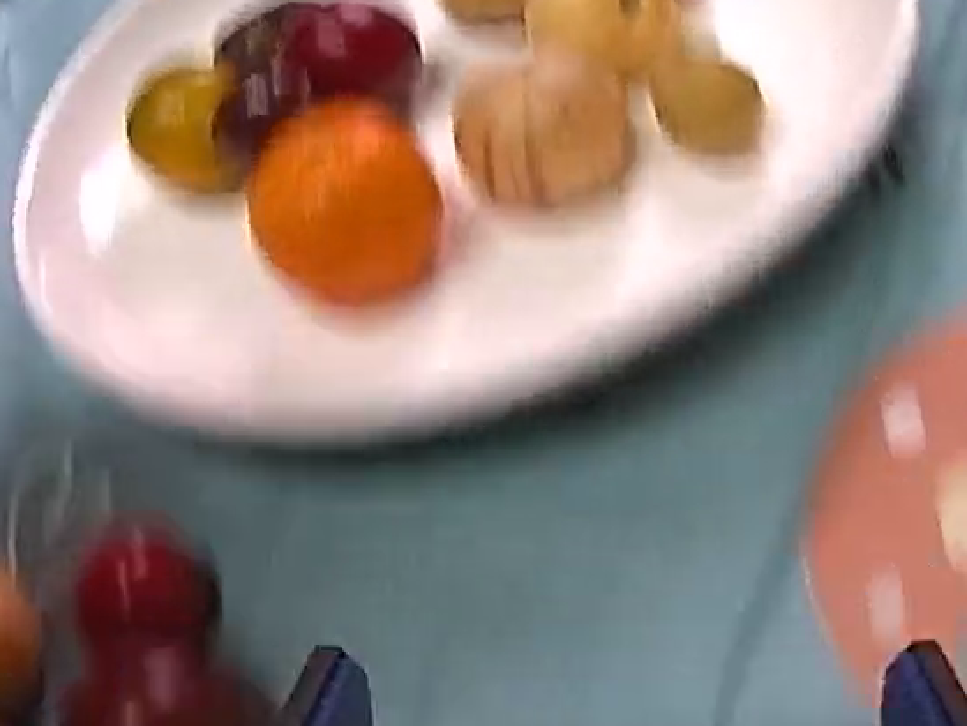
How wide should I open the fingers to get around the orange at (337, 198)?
Approx. 43 mm.
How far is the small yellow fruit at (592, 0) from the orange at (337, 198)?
Approx. 82 mm.
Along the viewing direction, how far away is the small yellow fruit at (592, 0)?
Approx. 257 mm.
